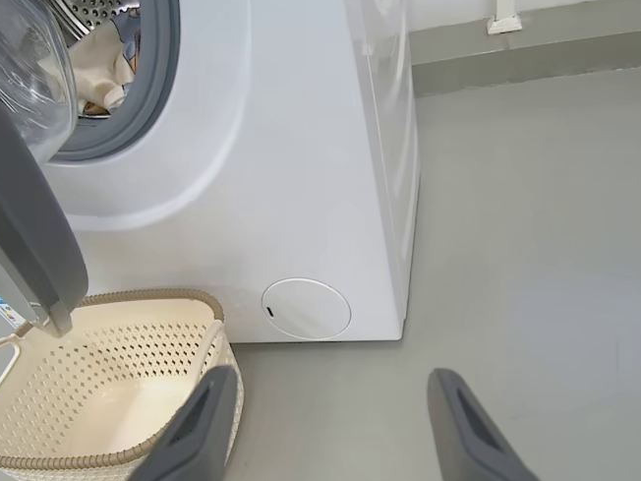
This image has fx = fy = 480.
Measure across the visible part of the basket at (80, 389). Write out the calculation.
Physical size ≈ 23.8 cm
Edge pixels: (1, 470), (179, 289)
Size in pixels = √((179 - 1)² + (470 - 289)²) = 254 px
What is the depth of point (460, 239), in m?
0.684
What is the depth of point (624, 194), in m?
0.674
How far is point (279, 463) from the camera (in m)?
0.496
